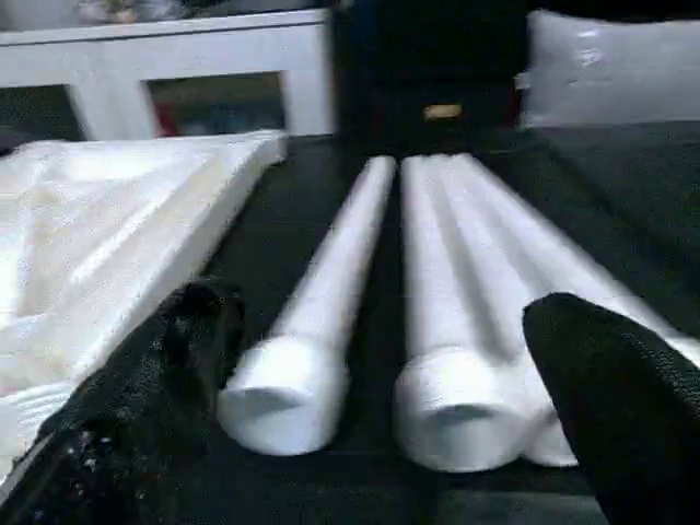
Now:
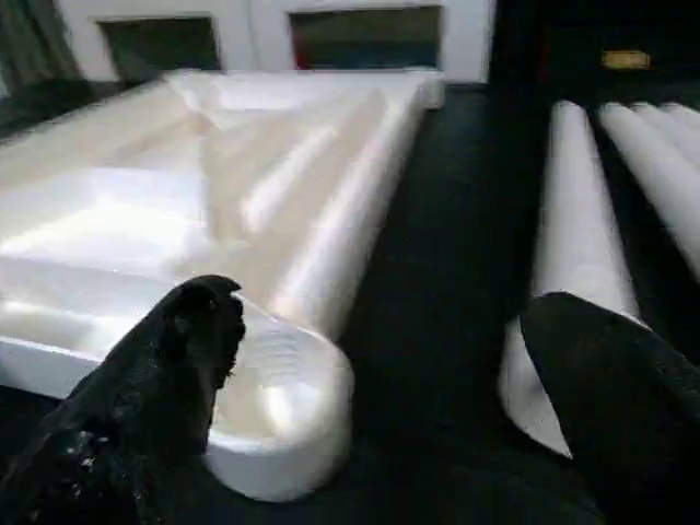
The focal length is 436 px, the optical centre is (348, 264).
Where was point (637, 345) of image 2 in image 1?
on the gripper
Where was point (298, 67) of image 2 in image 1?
[159, 128]
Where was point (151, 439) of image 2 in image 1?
on the gripper
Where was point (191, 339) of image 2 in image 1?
on the gripper
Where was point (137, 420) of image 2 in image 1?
on the gripper
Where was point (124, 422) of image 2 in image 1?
on the gripper
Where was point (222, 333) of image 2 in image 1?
on the gripper
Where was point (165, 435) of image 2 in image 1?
on the gripper
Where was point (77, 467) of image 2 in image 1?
on the gripper
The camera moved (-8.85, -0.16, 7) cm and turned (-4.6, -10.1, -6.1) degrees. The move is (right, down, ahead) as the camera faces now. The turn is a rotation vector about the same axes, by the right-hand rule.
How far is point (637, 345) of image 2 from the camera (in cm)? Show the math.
Same point in image 1: it moves with the camera, so can't triangulate
Depth by eye ≈ 6.5 cm
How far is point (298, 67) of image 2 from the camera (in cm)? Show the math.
Same point in image 1: (159, 128)
Lens distortion: small
With the camera's turn undone = (159, 128) rotated by (4.6, 10.1, 6.1) degrees = (257, 82)
Disparity in x = 257 − 298 = -41 px
Pixels from centre = 257 − 348 = -91 px
Depth = (focal length × move right − pixels from centre × move ahead) ÷ disparity = (436 × (-8.85) − (-91) × 7) ÷ (-41) = (-3858.6 − (-637)) ÷ (-41) = -3221.6 ÷ (-41) = 78.6 cm
